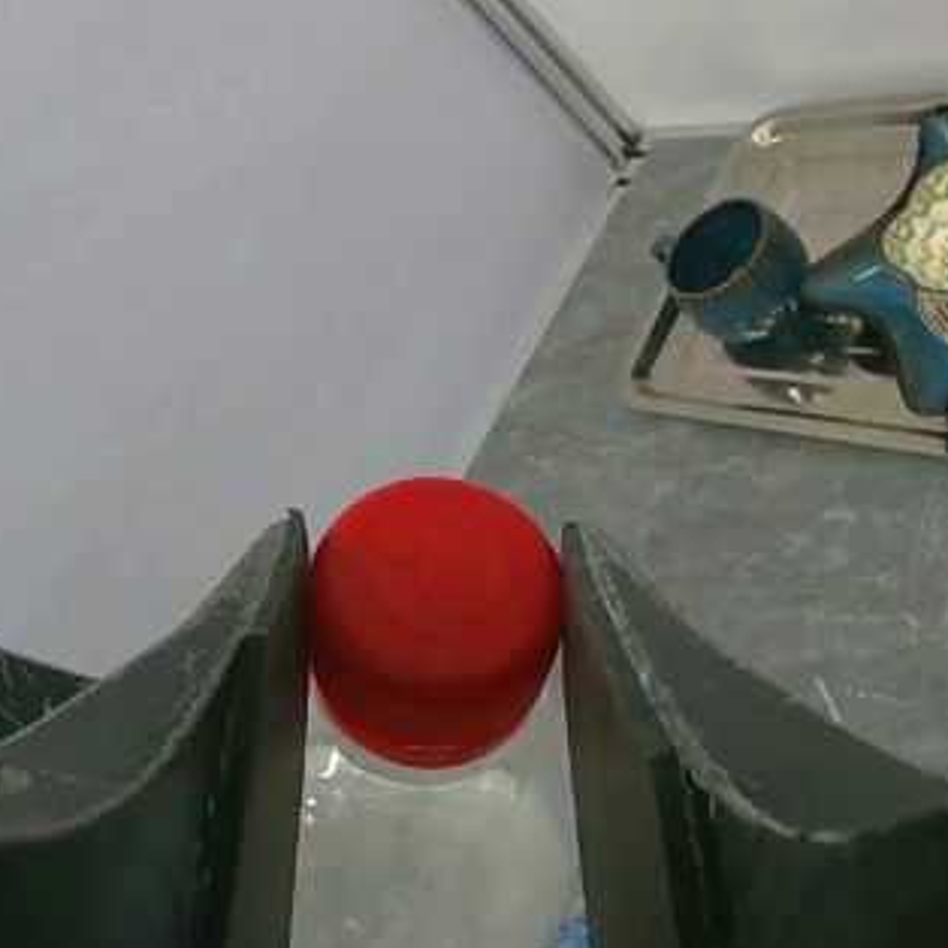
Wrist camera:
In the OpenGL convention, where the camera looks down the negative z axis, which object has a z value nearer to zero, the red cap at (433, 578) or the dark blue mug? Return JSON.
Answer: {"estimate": "the red cap"}
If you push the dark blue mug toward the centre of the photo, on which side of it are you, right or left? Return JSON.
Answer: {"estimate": "right"}
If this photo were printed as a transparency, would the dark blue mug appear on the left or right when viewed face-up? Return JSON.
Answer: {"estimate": "right"}
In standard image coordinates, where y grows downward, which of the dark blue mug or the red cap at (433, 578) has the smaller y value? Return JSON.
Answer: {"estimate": "the dark blue mug"}
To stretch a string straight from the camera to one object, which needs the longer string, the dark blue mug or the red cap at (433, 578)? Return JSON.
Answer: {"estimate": "the dark blue mug"}
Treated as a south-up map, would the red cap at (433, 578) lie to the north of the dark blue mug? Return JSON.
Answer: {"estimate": "yes"}
